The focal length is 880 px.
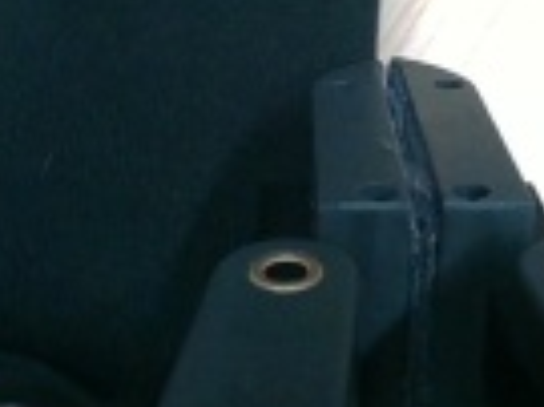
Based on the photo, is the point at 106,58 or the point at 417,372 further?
the point at 106,58

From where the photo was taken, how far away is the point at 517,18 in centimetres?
13.8

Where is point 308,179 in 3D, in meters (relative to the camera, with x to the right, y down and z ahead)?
(0.005, -0.003, 0.107)

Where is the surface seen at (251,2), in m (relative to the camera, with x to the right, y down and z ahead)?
(-0.003, -0.027, 0.116)

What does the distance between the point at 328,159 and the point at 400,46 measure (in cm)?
4.9

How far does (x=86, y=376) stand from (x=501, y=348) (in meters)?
0.047

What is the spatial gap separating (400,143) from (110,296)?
0.123ft

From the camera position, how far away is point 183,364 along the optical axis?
2.62 inches

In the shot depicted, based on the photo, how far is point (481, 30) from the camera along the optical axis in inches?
5.38

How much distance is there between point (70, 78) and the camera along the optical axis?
10.9cm

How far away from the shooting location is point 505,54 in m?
0.136

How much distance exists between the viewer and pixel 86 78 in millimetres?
110

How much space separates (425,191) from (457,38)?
0.055m

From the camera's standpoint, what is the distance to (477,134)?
0.306 ft

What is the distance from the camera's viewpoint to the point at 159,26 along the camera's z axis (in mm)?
114

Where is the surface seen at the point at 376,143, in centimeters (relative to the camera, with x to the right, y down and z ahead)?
(1.1, -0.7, 9.3)

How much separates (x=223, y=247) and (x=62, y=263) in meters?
0.018

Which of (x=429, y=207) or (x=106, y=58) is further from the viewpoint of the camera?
(x=106, y=58)

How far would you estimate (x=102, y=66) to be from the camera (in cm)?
11.1
